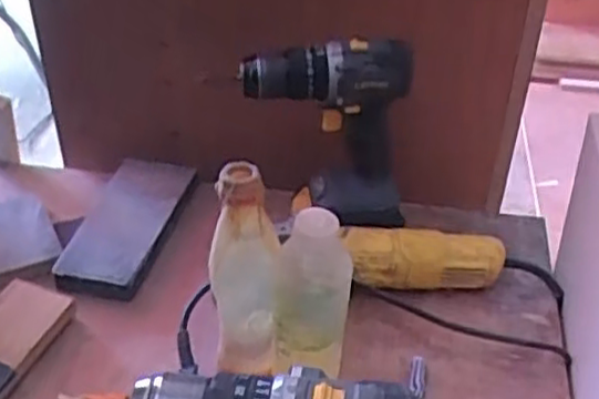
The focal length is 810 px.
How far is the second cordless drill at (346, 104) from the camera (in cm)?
78.8
